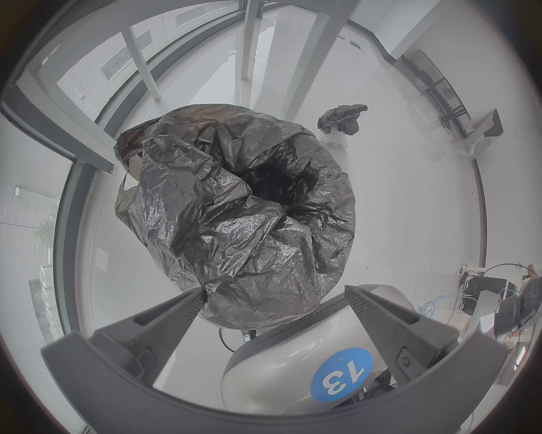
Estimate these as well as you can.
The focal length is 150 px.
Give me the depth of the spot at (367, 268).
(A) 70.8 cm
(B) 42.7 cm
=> (B)
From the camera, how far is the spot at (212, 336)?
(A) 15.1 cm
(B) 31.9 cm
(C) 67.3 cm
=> (B)
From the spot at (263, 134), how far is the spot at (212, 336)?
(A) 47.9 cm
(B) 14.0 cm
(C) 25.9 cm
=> (A)
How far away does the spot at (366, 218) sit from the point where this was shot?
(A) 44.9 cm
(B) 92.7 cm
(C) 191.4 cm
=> (A)
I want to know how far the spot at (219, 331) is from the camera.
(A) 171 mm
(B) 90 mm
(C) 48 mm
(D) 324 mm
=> (D)
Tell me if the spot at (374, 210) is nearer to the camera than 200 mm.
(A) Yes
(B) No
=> (B)
